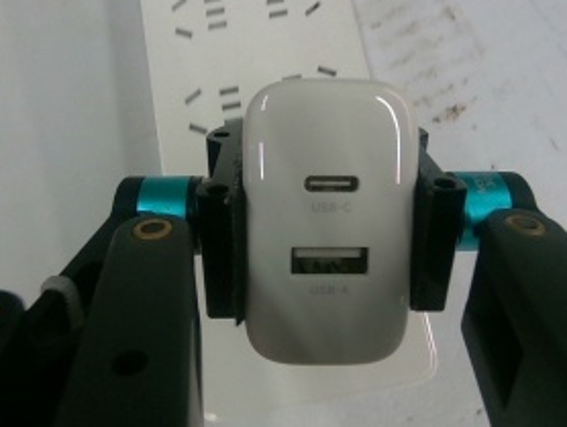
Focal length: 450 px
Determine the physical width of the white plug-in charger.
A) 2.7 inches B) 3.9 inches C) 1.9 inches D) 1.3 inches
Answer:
D
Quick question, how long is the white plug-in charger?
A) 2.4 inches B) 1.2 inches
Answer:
A
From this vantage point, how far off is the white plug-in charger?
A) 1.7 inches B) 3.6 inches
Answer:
B
